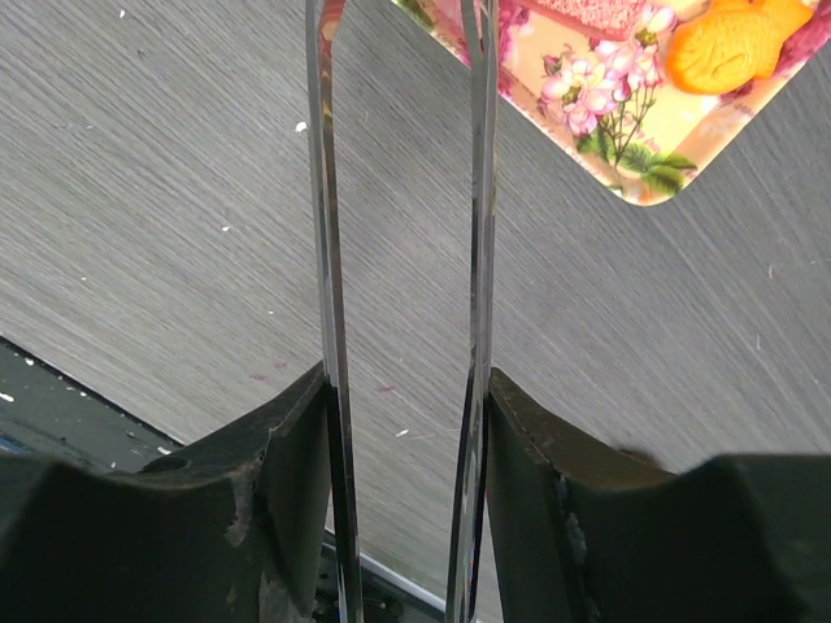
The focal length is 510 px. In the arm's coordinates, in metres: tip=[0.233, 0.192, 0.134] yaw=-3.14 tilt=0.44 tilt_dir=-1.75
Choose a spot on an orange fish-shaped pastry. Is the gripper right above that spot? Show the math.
Orange fish-shaped pastry: pixel (729, 48)
Where the gripper would land: (392, 244)
Offset right in the image ≈ 0.139 m
Offset up in the image ≈ 0.090 m
Image right, in the arm's axes = (cos(yaw), sin(yaw)) = (cos(-3.14), sin(-3.14)) = (-1.000, -0.002)
Image up, in the arm's axes = (-sin(yaw), cos(yaw)) = (0.002, -1.000)
Move = offset right × image right + offset up × image up = 0.139 × (-1.000, -0.002) + 0.090 × (0.002, -1.000) = (-0.139, -0.090) m
Goal = tip + move = (0.233, 0.192) + (-0.139, -0.090) = (0.094, 0.102) m
Distance to move = √((-0.139)² + (-0.090)²) = 0.166 m
Lined up (within 0.02 m)? 0.166 ≥ 0.02, so no
